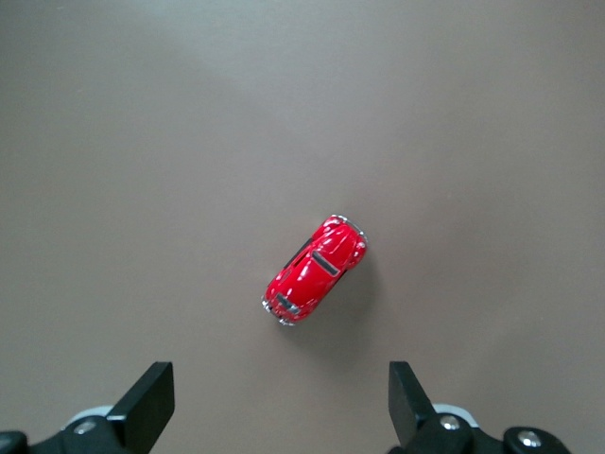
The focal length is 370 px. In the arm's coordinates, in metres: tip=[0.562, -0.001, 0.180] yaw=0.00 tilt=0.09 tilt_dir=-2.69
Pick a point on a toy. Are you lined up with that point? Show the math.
Toy: at (315, 270)
Spot straight below the gripper: (305, 289)
Offset right in the picture ≈ 0.008 m
Offset up in the picture ≈ 0.015 m
Picture right, in the arm's axes = (cos(yaw), sin(yaw)) = (cos(0.00), sin(0.00)) = (1.000, 0.000)
Picture up, in the arm's axes = (-sin(yaw), cos(yaw)) = (0.000, 1.000)
Move = offset right · picture right + offset up · picture up = 0.008 · (1.000, 0.000) + 0.015 · (0.000, 1.000) = (0.008, 0.015) m
Target = tip + move = (0.562, -0.001) + (0.008, 0.015) = (0.570, 0.014) m
Length of the move = √(0.008² + 0.015²) = 0.017 m
Lined up (within 0.02 m)? 0.017 < 0.02, so yes
